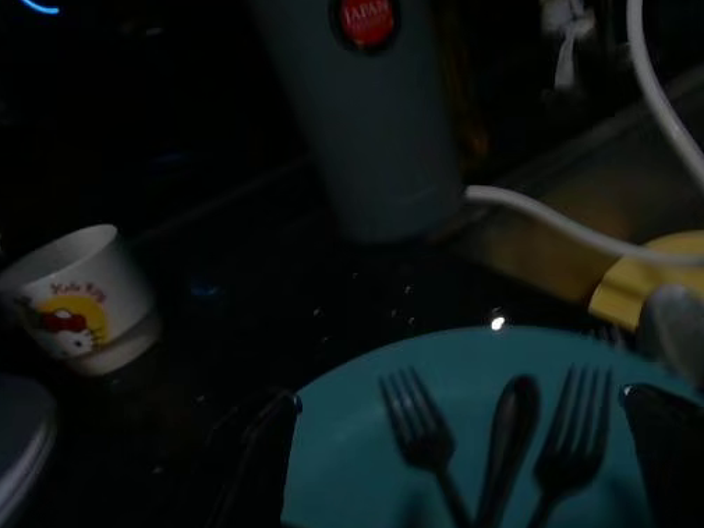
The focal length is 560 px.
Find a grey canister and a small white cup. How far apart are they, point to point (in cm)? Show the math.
Grey canister: pixel (365, 87), depth ≈ 36.9 cm
Small white cup: pixel (81, 303), depth ≈ 35.9 cm
Offset in the image plane ≈ 23.2 cm
Depth offset = 36.9 - 35.9 = 1.0 cm
Straight-line distance = √(offset in the image plane² + depth offset²) = √(23.2² + 1.0²) = 23.2 cm
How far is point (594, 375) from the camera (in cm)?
24.3
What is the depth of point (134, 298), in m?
0.39
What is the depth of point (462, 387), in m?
0.27
